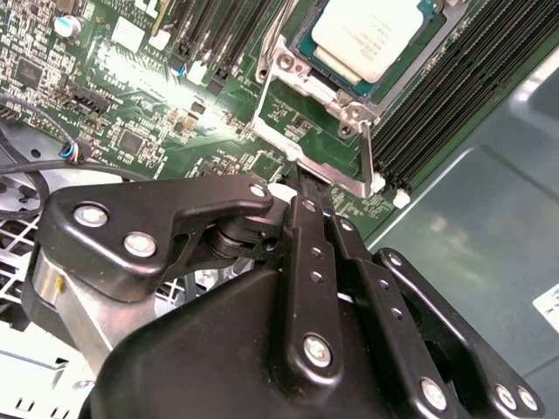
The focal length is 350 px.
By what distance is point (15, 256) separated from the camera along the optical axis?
0.20 meters

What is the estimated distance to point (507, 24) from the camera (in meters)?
0.17

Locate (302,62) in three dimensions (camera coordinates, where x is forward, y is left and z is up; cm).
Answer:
(17.5, -1.2, 7.4)

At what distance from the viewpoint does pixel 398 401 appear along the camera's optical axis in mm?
64

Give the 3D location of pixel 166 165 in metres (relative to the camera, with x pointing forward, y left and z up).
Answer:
(0.208, 0.067, 0.025)

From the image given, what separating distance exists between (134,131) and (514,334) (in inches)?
8.17

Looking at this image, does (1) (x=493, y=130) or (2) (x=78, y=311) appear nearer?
(2) (x=78, y=311)

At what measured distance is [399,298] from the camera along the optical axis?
93 millimetres

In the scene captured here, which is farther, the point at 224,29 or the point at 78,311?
the point at 224,29

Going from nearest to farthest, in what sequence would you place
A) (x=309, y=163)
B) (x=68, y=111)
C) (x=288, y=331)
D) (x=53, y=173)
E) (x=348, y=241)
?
(x=288, y=331), (x=348, y=241), (x=309, y=163), (x=68, y=111), (x=53, y=173)

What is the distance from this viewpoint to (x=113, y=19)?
16.6 centimetres

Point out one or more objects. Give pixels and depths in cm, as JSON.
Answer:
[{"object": "cpu", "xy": [368, 34], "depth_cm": 16.5}]

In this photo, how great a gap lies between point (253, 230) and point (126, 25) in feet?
0.42

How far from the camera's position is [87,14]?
16.4 cm

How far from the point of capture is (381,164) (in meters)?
0.20

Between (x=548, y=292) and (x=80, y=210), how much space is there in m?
0.16

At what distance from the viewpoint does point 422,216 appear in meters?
0.21

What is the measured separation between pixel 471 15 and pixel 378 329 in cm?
17.0
